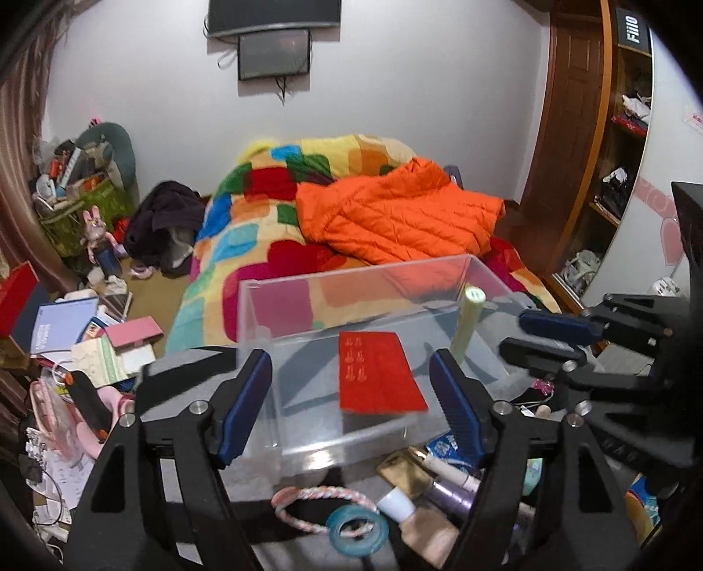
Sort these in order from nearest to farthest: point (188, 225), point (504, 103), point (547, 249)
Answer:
point (188, 225) → point (504, 103) → point (547, 249)

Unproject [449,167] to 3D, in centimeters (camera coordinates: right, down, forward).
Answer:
(67.0, -80.1, 164.6)

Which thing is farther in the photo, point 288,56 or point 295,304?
point 288,56

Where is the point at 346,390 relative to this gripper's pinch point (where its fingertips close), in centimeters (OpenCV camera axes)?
(-0.3, 3.5, 3.6)

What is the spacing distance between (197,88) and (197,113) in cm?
16.3

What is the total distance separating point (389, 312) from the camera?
0.30 metres

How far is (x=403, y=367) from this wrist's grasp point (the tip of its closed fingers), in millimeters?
78

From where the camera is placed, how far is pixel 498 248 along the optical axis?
26.81 inches

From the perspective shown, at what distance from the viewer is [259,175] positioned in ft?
2.35

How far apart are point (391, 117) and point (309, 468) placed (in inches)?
72.18

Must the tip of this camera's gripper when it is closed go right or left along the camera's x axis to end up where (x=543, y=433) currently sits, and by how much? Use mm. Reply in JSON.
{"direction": "right", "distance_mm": 59}

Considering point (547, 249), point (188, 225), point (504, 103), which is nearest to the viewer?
point (188, 225)

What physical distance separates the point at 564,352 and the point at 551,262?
5.225 feet

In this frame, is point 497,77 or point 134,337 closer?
point 134,337

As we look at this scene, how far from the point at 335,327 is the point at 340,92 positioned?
62.40 inches

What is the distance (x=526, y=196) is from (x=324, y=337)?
2525 millimetres

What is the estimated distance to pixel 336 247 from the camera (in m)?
0.55

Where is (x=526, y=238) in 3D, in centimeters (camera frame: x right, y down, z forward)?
(146.3, -38.2, 190.1)

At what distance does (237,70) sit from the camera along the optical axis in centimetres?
107.2

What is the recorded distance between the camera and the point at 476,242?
52.7 centimetres

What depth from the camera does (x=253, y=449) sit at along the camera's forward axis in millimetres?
120

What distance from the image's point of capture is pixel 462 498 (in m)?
0.14

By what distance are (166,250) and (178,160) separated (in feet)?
3.20

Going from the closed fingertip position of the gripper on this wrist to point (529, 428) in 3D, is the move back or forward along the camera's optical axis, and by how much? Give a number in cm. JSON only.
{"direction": "back", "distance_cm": 7.0}

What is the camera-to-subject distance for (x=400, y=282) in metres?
0.28

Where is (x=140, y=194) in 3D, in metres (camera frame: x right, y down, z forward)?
(-1.413, -0.599, 1.323)
